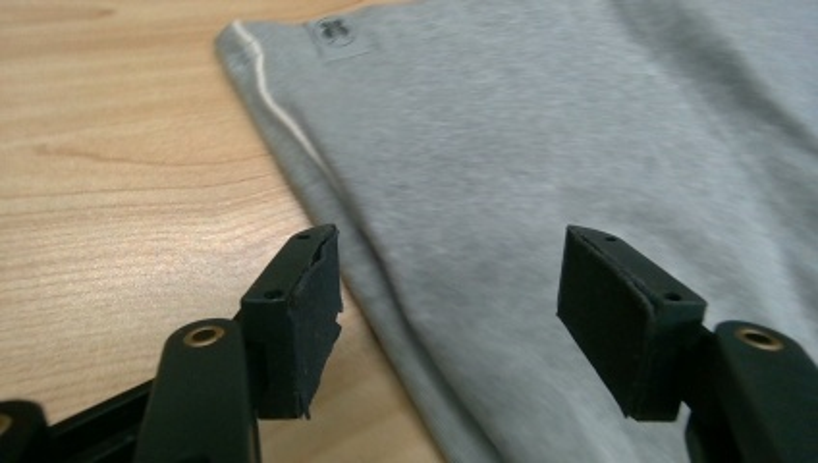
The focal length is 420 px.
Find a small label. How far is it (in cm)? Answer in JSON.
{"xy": [338, 41], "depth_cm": 17.0}
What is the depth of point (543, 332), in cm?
11.8
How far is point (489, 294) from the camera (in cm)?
12.2
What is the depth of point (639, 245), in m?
0.154
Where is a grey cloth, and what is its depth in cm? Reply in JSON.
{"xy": [500, 120], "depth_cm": 17.0}
